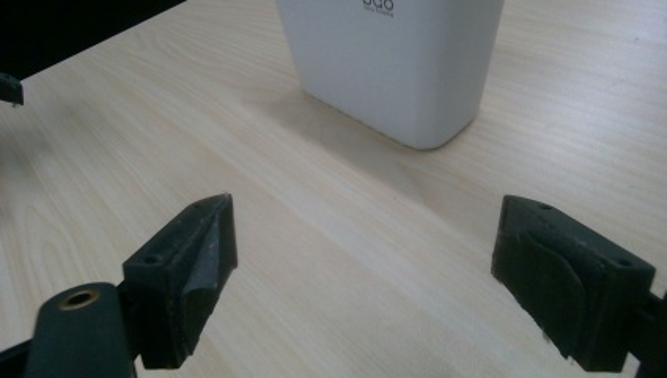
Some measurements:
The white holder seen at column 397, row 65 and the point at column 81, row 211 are 9 inches apart.
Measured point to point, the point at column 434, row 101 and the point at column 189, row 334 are 7 inches apart.
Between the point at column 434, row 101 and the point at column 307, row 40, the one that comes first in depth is the point at column 434, row 101.
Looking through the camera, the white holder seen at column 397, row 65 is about 7 inches away.
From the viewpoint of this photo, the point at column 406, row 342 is 6 inches away.
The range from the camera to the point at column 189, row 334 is 3 inches.
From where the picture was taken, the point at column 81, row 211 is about 10 inches away.
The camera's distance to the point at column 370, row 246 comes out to 7 inches.
